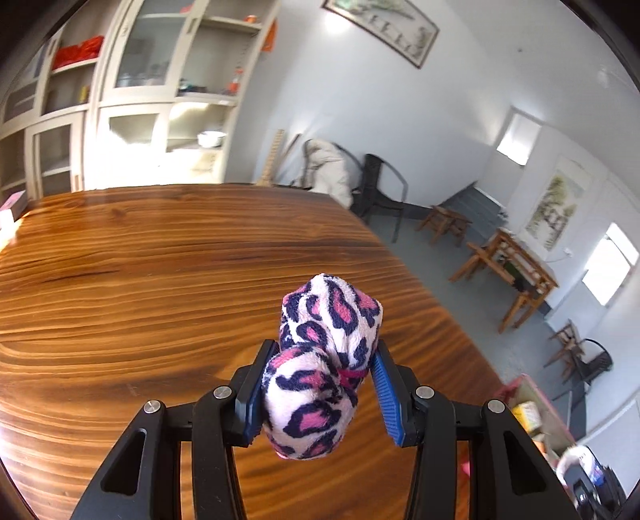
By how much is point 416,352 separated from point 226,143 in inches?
56.53

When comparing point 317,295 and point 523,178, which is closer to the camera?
point 317,295

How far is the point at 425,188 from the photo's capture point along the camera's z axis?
302.1 centimetres

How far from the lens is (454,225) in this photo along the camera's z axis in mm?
3342

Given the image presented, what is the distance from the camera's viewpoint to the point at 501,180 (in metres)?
3.256

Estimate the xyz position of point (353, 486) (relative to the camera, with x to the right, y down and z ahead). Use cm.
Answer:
(2.5, 17.6, 15.9)

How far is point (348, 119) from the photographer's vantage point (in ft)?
5.848

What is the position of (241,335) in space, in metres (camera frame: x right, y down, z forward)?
(-0.086, 0.055, 0.244)

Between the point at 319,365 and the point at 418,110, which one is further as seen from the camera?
the point at 418,110

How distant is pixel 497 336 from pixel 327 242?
226.0 cm

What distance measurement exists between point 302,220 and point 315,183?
4.309 feet

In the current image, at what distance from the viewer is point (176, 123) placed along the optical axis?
1.094 meters

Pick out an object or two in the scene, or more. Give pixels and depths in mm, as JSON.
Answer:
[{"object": "leopard-print plush toy", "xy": [324, 360], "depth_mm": 85}]

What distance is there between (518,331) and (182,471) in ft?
10.230

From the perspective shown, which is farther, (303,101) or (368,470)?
(303,101)

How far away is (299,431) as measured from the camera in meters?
0.072

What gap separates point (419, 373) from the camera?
28.5 cm

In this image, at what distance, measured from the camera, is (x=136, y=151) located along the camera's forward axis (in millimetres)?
891
